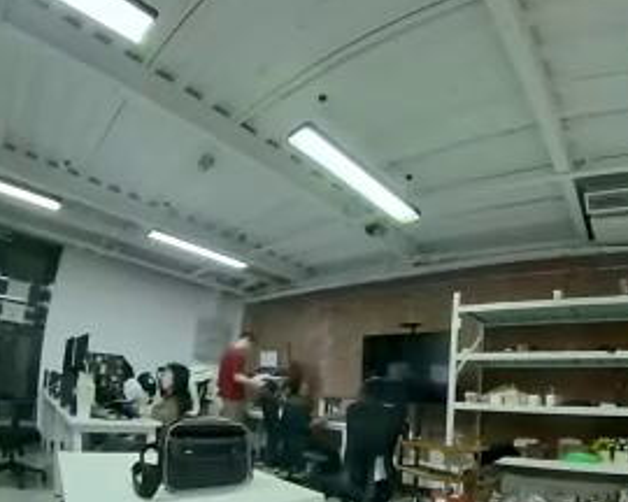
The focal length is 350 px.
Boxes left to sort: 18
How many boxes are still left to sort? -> 18 boxes
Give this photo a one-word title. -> Workspace
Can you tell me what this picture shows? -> A workshop-like office with people near desks, a dark bag on a white table, white shelves on the right and long bright lights on the ceiling.
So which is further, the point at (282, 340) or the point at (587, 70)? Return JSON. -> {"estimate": "point at (282, 340)"}
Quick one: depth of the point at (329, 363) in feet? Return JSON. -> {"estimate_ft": 15}
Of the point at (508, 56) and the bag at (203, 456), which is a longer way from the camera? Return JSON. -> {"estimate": "point at (508, 56)"}
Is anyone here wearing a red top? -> Yes, a standing person is.
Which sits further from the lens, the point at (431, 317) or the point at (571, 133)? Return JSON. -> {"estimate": "point at (431, 317)"}
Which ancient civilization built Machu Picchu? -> The Inca
